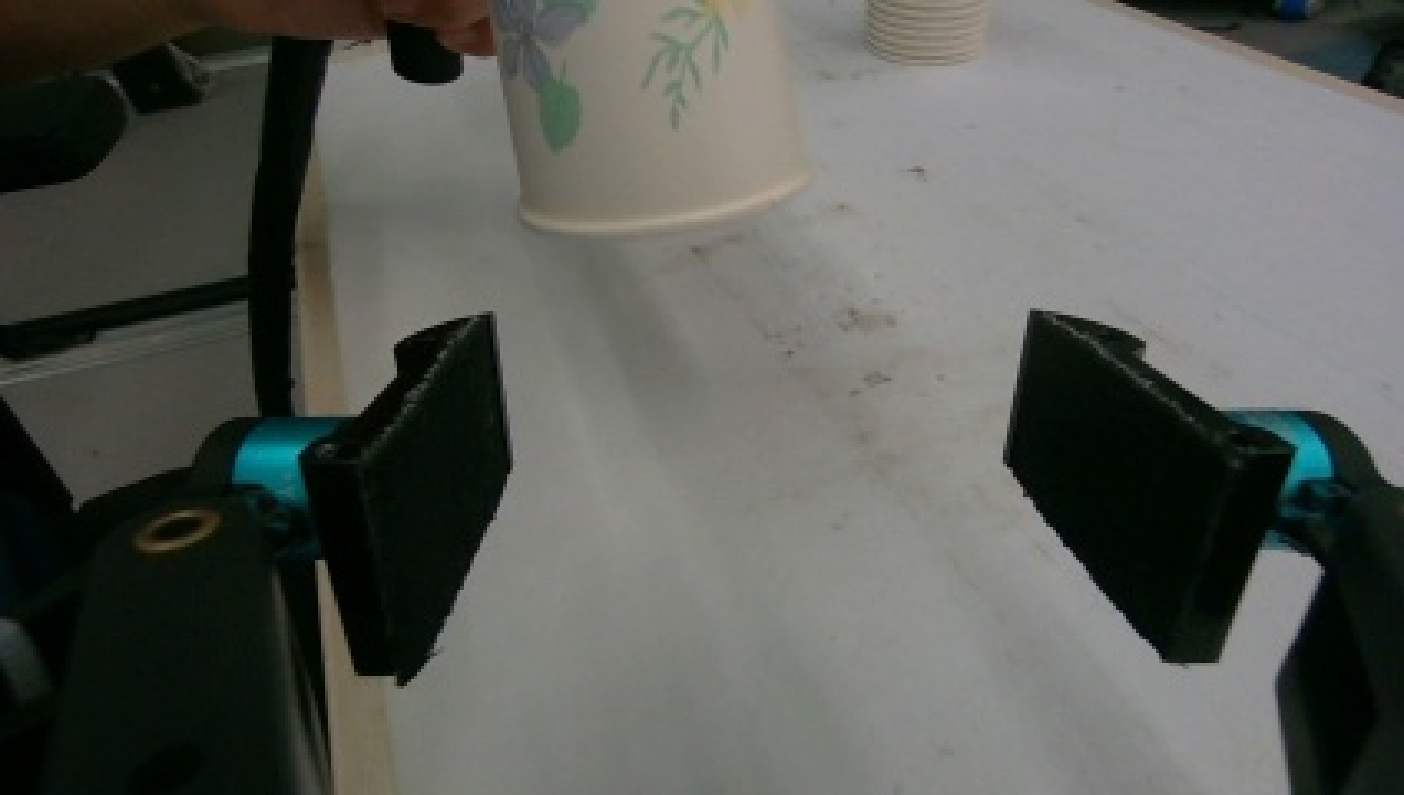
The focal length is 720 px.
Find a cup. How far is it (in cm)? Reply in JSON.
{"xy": [647, 81], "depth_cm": 13.4}
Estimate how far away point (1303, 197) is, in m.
0.304
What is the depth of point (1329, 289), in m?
0.259
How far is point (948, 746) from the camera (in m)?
0.155
